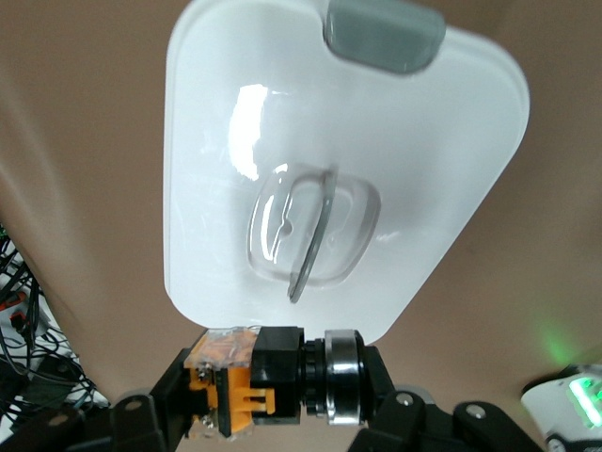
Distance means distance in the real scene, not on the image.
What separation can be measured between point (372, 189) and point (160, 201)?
0.317 m

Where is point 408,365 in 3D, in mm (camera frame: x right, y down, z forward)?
(213, 278, 730)

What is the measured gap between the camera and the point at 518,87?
217 mm

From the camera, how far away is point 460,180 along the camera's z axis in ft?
0.851

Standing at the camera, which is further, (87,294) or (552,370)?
(552,370)

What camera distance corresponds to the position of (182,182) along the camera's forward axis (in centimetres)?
26.5

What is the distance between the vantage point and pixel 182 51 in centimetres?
20.6

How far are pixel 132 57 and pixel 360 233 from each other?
11.31 inches

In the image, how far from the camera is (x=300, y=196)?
0.275 meters

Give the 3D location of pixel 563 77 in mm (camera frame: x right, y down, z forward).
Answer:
(261, -150, 361)

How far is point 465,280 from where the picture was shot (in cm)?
55.6

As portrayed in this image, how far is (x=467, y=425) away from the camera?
3.85 inches

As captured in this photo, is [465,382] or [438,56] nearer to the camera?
[438,56]

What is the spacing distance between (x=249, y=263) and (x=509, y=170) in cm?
32.8

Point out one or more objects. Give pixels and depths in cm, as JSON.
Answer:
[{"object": "switch", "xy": [250, 381], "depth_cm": 12.8}, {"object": "box", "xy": [415, 121], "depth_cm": 23.1}]

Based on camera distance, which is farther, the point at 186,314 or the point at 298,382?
the point at 186,314

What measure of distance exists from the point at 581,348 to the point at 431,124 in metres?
0.681

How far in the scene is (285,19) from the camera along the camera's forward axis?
0.195 meters
